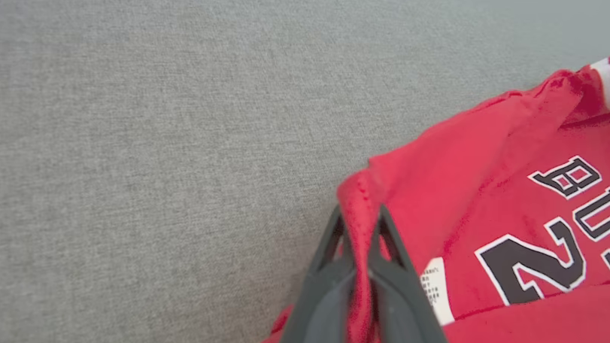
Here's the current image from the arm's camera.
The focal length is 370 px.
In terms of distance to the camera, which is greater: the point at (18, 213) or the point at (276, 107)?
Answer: the point at (276, 107)
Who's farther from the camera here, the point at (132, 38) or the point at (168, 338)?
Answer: the point at (132, 38)
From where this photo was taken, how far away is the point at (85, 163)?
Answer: 16.9cm
